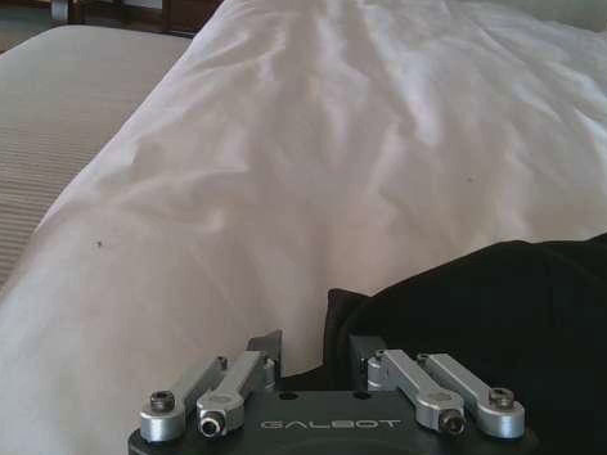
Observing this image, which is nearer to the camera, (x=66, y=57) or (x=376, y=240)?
(x=376, y=240)

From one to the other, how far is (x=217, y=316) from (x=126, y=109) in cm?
72.5

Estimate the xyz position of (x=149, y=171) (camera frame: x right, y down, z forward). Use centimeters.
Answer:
(-9.1, -3.3, 29.8)

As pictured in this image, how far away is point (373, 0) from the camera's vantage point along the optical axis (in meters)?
1.070

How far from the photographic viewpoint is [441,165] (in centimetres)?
41.9

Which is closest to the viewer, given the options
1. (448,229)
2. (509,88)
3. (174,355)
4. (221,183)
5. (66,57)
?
(174,355)

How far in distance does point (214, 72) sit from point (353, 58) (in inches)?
9.11

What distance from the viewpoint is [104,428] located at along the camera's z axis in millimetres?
148

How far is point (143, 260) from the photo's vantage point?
219 millimetres

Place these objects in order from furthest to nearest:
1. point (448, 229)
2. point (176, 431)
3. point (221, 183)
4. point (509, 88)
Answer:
point (509, 88) > point (448, 229) > point (221, 183) > point (176, 431)

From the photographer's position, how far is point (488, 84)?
0.618 m

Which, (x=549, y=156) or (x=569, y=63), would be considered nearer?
(x=549, y=156)

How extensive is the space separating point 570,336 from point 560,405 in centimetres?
3.7

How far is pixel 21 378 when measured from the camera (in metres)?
0.157

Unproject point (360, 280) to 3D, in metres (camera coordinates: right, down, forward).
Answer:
(0.030, 0.029, 0.273)

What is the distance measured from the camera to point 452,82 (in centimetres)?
60.1

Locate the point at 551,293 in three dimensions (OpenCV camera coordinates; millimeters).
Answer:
(121, 32, 250)

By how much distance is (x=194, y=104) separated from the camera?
0.396 metres

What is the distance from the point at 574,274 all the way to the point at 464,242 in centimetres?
8.8

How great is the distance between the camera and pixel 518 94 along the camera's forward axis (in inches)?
23.91

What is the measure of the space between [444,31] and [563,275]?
723 mm

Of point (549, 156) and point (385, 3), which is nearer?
point (549, 156)

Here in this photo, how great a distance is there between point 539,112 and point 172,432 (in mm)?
563
